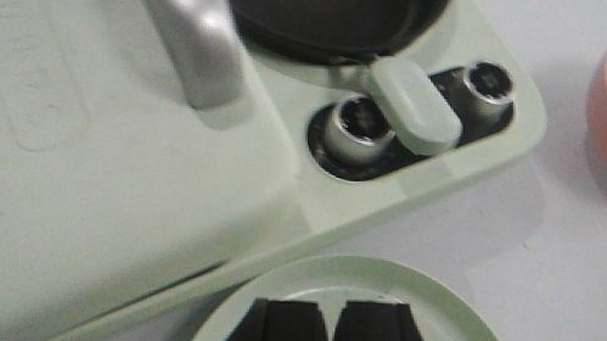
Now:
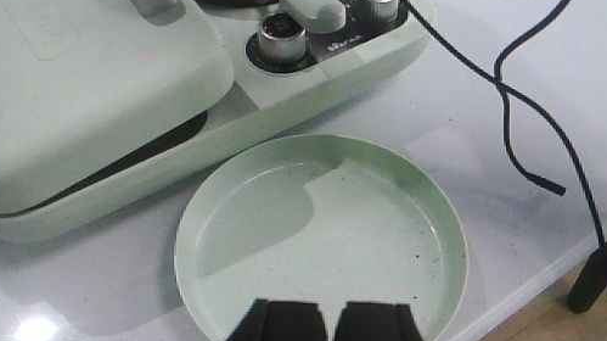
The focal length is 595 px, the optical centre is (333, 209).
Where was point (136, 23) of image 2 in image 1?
[178, 115]
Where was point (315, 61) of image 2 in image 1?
[393, 167]
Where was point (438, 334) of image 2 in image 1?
out of view
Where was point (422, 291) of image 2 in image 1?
out of view
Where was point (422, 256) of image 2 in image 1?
out of view
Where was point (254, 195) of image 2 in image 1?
hidden
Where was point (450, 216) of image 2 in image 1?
out of view
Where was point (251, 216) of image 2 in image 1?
out of view
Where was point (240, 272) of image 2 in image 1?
out of view
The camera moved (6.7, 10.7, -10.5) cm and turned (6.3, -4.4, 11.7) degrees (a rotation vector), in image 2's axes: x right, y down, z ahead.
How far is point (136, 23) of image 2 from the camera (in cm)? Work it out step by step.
Match in image 1: (178, 115)
Lens distortion: small
Corrected for the turn = (178, 115) rotated by (-6.3, 4.4, -11.7) degrees = (218, 210)
Parallax in y = 210 − 23 = 187 px
Pixels from centre = 210 − 209 = 1 px
Depth = (focal length × move down − pixels from centre × move ahead) / parallax = (595 × 10.7 − 1 × (-10.5)) / 187 = (6366.5 − (-10.5)) / 187 = 6377 / 187 = 34.1 cm
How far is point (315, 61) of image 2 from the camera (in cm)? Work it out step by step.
Match in image 1: (393, 167)
Lens distortion: small
Corrected for the turn = (393, 167) rotated by (-6.3, 4.4, -11.7) degrees = (436, 216)
Parallax in y = 216 − 61 = 155 px
Pixels from centre = 216 − 209 = 7 px
Depth = (focal length × move down − pixels from centre × move ahead) / parallax = (595 × 10.7 − 7 × (-10.5)) / 155 = (6366.5 − (-73.5)) / 155 = 6440 / 155 = 41.5 cm
